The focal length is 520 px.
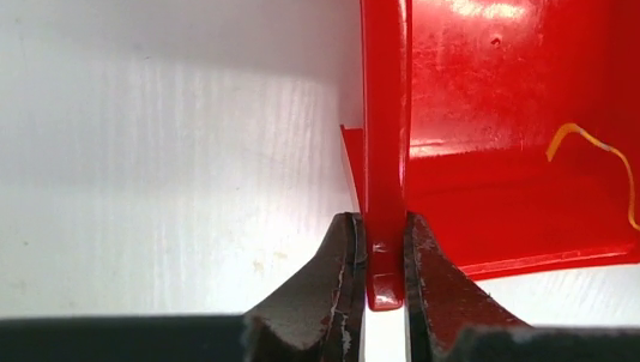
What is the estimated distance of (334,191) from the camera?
0.216 m

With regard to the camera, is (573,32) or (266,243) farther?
(266,243)

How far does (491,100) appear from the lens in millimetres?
191

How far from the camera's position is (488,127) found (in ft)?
0.642

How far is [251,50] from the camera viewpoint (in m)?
0.183

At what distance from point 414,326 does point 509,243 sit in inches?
4.69

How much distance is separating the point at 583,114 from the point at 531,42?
3.9cm

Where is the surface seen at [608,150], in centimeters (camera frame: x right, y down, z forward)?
(11.4, -1.2, 19.2)

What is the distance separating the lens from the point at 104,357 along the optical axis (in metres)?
0.035

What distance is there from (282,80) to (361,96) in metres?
0.030

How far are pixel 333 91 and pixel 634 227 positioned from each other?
0.119 m

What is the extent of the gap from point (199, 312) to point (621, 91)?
0.654 feet

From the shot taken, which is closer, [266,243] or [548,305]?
[266,243]

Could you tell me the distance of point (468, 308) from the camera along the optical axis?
3.11 inches

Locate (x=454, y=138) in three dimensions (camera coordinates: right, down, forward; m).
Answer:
(0.053, -0.017, 0.197)

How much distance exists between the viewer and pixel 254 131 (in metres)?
0.199

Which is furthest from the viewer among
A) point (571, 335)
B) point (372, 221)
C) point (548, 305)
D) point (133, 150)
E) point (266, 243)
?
point (548, 305)

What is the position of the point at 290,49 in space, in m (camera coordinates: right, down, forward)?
(-0.010, -0.046, 0.184)

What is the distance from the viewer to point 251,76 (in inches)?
7.41

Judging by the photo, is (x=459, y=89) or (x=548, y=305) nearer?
(x=459, y=89)

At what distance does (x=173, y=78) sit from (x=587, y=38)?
5.93 inches

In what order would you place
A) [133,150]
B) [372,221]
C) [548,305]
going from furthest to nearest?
[548,305] > [133,150] > [372,221]

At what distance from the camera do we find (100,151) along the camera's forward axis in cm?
19.8
